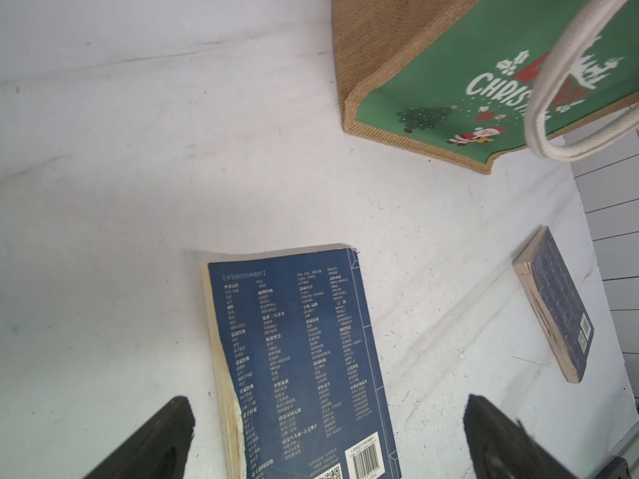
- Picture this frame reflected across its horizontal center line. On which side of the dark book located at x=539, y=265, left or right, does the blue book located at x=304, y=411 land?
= left
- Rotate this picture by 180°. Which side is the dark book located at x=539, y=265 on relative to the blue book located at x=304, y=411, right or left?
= left
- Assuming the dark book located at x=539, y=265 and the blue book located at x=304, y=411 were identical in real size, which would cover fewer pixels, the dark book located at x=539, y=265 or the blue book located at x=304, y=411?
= the dark book
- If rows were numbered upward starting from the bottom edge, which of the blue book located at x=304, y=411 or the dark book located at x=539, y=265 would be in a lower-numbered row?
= the blue book
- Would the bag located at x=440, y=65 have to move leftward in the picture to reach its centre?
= yes
